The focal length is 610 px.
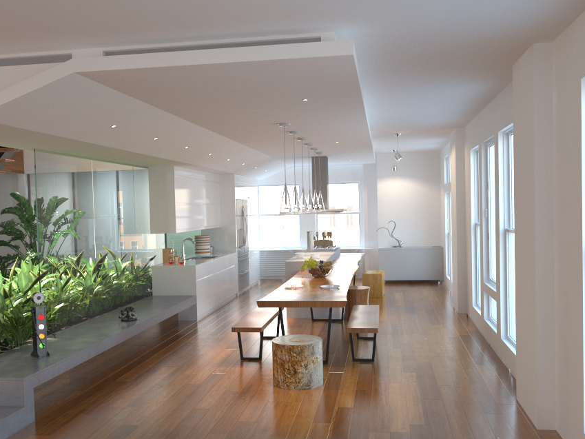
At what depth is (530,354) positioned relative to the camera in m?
4.49

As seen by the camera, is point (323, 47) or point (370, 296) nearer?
point (323, 47)

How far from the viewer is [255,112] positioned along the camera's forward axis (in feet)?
19.1

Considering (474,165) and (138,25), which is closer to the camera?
(138,25)

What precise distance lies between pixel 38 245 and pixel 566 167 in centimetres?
484

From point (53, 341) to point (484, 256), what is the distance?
16.1ft

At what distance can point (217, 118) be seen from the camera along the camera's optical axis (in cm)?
611

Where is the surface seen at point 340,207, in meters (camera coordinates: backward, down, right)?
(-13.79, -0.28, 1.09)

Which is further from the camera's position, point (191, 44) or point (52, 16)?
point (191, 44)

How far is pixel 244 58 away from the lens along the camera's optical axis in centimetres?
379

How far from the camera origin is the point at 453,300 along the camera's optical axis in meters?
9.61

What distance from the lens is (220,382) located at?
5691mm

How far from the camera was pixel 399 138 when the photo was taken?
10049 millimetres

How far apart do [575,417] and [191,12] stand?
338 centimetres

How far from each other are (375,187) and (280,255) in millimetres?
2634

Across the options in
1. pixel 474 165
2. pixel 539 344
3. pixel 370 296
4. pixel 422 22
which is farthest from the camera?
pixel 370 296

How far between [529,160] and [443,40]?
42.7 inches

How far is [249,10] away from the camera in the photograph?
134 inches

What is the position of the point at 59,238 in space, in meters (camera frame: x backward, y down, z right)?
(-6.49, 0.20, -2.48)

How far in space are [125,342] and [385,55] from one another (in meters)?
4.57

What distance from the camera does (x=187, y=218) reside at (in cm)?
943

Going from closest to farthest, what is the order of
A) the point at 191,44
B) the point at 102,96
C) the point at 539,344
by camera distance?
the point at 191,44
the point at 539,344
the point at 102,96

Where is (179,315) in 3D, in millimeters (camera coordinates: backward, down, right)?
(-8949, 1418, -1660)
